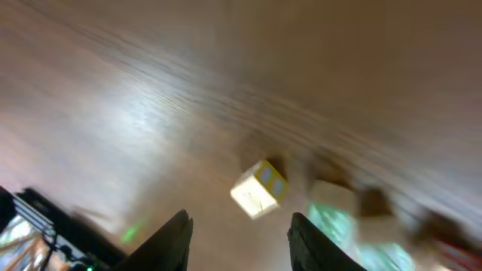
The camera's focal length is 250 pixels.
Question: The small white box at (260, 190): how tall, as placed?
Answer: 28 mm.

